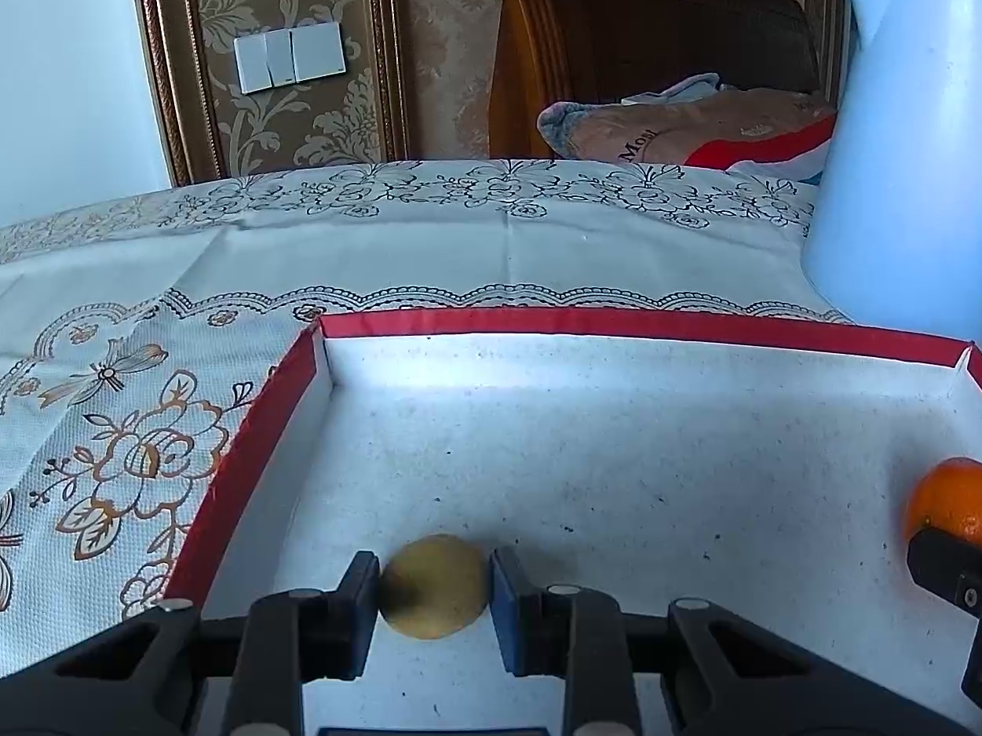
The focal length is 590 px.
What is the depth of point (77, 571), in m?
0.182
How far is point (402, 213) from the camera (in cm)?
40.4
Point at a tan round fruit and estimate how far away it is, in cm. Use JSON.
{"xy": [432, 588], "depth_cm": 14.1}
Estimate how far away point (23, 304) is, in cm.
36.3
